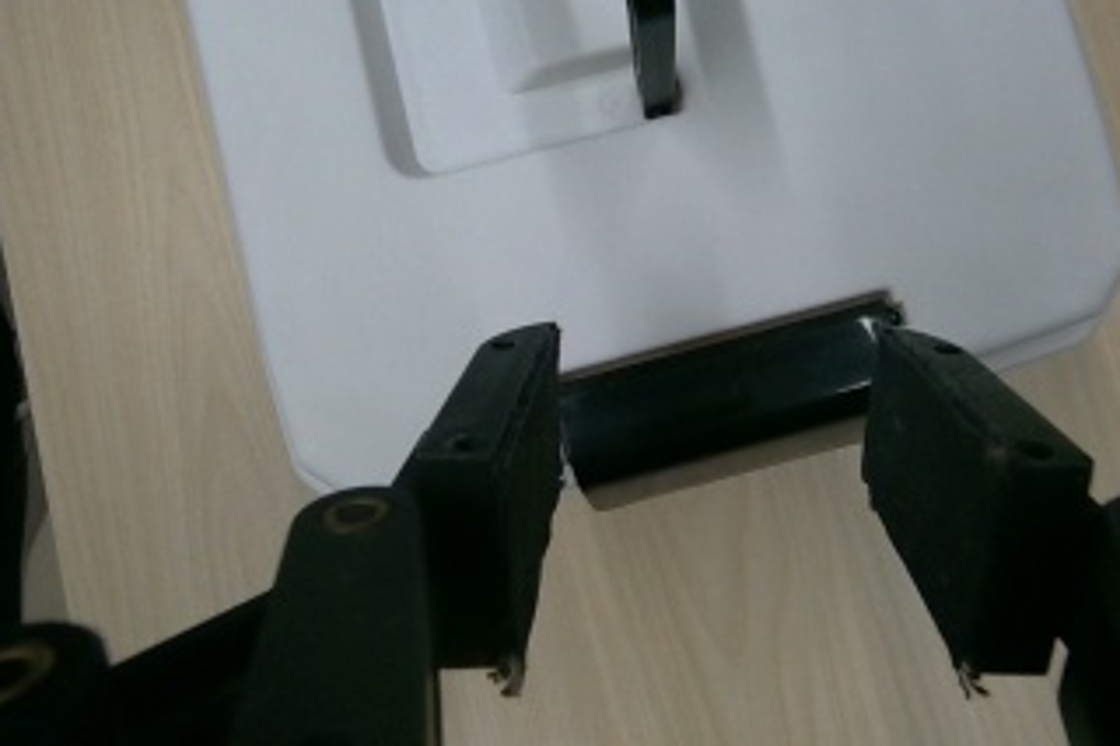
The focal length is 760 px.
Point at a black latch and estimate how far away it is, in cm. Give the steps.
Pixel: (722, 408)
Opposite edges: (722, 334), (751, 443)
Span in the image = √((751 − 722)² + (443 − 334)²) = 113 px
True span ≈ 2.2 cm
Depth = focal length × true span / span in the image = 760 × 2.2 / 113 = 14.8 cm
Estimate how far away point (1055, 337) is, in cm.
15.2
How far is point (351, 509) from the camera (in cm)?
6.9
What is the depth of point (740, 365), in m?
0.15
